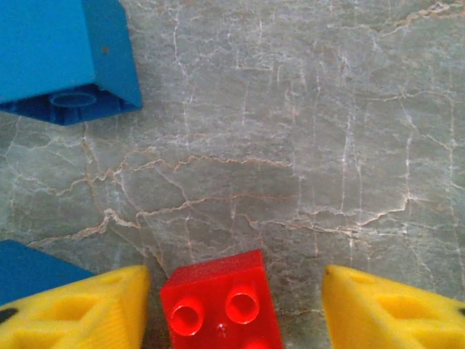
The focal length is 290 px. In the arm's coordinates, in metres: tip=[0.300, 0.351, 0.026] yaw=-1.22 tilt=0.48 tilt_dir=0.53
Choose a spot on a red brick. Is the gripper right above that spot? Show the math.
Red brick: pixel (222, 308)
Going straight down, the gripper lands at: (236, 279)
Offset right in the picture ≈ -0.003 m
Offset up in the picture ≈ -0.004 m
Picture right, in the arm's axes = (cos(yaw), sin(yaw)) = (cos(-1.22), sin(-1.22)) = (0.344, -0.939)
Picture up, in the arm's axes = (-sin(yaw), cos(yaw)) = (0.939, 0.344)
Move = offset right × picture right + offset up × picture up = -0.003 × (0.344, -0.939) + (-0.004) × (0.939, 0.344) = (-0.005, 0.001) m
Goal = tip + move = (0.300, 0.351) + (-0.005, 0.001) = (0.295, 0.352) m
Distance to move = √((-0.005)² + 0.001²) = 0.005 m
Lined up (within 0.02 m)? 0.005 < 0.02, so yes
